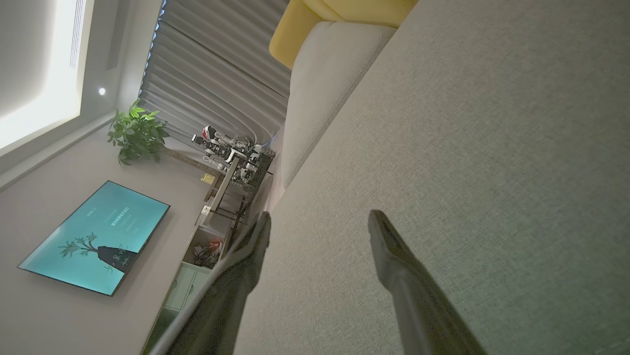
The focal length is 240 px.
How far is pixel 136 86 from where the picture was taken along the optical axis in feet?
11.358

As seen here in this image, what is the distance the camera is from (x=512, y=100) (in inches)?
6.23

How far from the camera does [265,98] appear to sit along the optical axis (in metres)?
3.714

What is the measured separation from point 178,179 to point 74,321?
1843 mm

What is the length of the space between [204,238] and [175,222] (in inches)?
18.44

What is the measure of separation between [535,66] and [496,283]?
138mm

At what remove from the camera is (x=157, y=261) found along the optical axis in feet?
7.838

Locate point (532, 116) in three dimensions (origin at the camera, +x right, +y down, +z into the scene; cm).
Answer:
(13.1, -3.6, 14.4)

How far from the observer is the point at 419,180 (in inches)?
7.89

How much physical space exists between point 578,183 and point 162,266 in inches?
115.12

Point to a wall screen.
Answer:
(96, 236)

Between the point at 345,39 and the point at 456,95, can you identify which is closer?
the point at 456,95

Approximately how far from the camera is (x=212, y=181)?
3.144m

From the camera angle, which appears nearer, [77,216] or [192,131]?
[77,216]

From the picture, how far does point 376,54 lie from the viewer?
612 mm

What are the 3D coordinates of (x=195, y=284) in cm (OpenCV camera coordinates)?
(-108.0, 97.5, 218.2)

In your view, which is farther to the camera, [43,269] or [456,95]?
[43,269]

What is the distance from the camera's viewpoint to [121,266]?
2133mm
